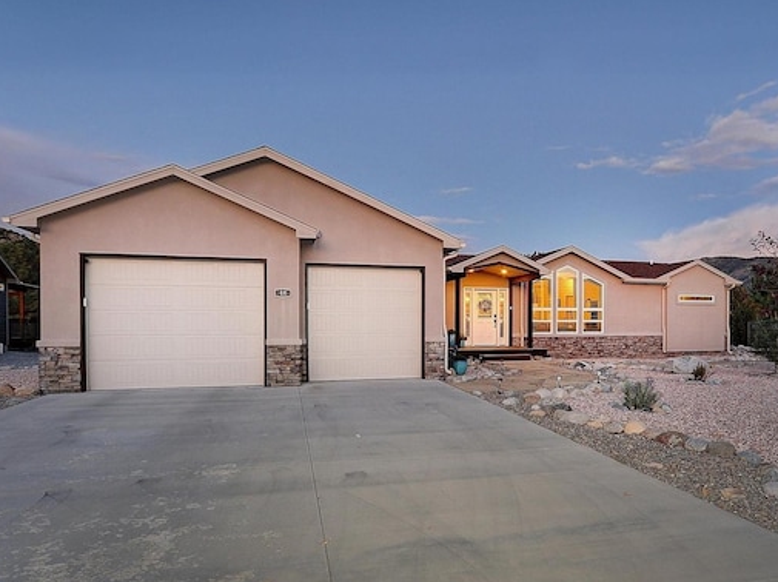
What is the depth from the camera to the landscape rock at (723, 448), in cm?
635.5
